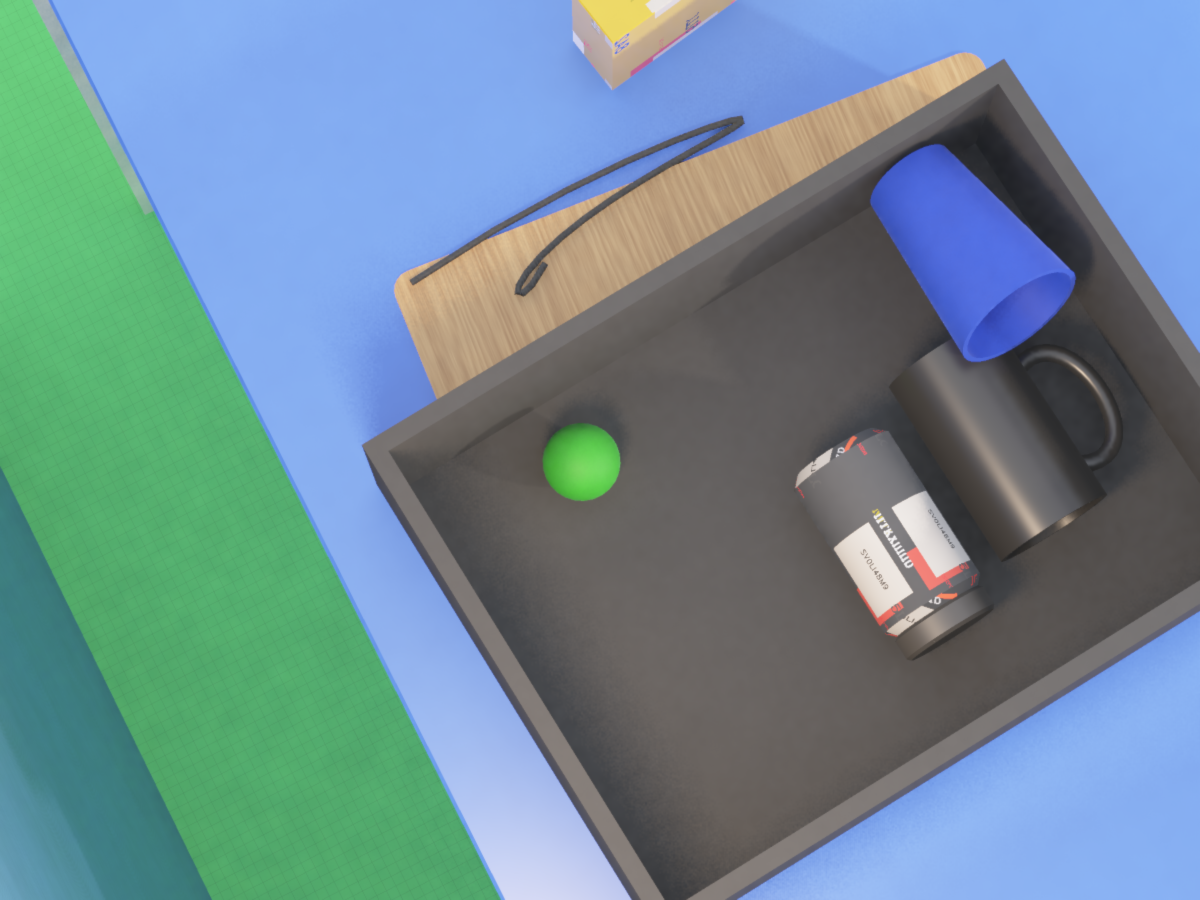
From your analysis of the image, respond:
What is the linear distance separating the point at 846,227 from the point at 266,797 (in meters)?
0.977

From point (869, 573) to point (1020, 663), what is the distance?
0.357 ft

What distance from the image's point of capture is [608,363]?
192.2 centimetres

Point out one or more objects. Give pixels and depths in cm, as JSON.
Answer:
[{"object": "cup", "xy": [970, 253], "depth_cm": 181.2}]

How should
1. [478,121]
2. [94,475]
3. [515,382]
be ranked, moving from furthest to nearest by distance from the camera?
[94,475] → [478,121] → [515,382]

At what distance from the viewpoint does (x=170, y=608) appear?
9.058 feet

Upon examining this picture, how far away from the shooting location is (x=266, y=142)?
6.410 feet

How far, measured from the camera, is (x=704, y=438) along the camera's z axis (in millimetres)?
1917

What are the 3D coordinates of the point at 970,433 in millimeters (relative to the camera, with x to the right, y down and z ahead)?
(200, -9, 1852)

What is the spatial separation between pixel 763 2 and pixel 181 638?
98.5cm

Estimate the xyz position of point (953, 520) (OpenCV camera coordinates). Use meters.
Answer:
(0.196, 0.039, 1.908)

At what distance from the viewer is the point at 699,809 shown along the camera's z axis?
187.9cm

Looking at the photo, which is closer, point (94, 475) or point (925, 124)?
point (925, 124)

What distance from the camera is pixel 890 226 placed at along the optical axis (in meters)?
1.851

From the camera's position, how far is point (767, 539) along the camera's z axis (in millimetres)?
1906

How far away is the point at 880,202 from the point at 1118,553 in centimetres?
24.0

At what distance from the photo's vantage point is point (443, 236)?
1.944m
